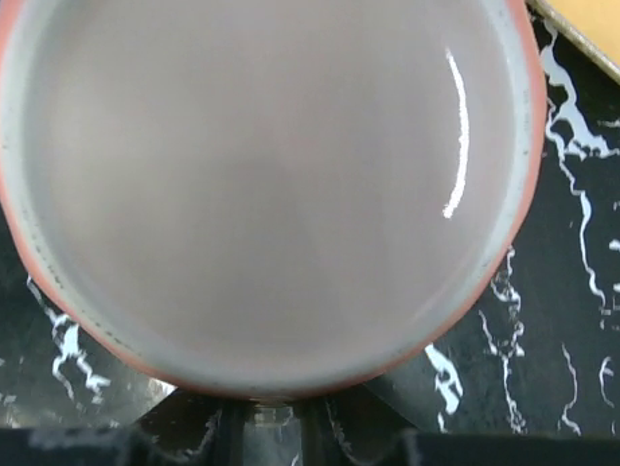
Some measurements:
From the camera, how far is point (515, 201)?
About 3.1 in.
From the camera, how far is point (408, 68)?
About 2.6 in.
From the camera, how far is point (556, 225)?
About 11.0 in.
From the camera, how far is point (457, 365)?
About 11.3 in.
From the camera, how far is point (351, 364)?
About 3.4 in.
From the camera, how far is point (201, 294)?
About 2.9 in.
